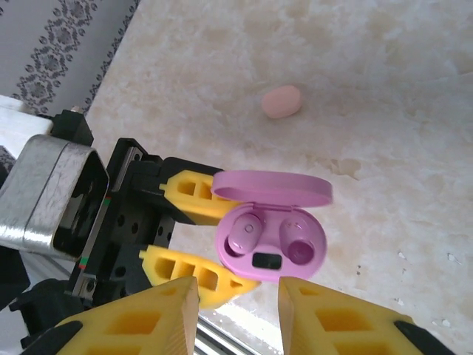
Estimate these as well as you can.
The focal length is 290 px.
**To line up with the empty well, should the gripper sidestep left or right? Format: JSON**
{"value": "right"}

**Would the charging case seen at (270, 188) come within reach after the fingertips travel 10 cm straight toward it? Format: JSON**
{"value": true}

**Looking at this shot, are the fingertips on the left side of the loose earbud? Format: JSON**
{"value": true}

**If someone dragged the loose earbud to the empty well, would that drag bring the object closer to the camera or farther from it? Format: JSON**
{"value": "closer"}

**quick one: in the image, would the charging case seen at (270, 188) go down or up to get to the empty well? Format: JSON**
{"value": "down"}

